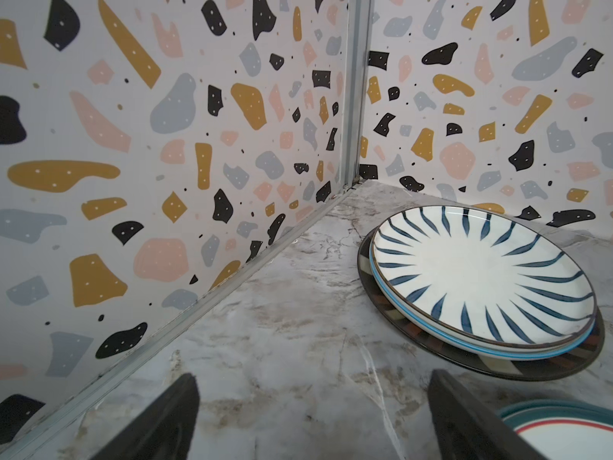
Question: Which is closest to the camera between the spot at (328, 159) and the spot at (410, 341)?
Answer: The spot at (410, 341) is closer to the camera.

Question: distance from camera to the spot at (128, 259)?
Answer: It's roughly 26.6 cm from the lens.

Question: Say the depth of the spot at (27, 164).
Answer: The camera is 19.5 cm from the spot at (27, 164).

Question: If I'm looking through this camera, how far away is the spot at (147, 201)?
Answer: I'd say 26.8 cm.

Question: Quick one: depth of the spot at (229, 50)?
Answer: I'd say 30.0 cm.

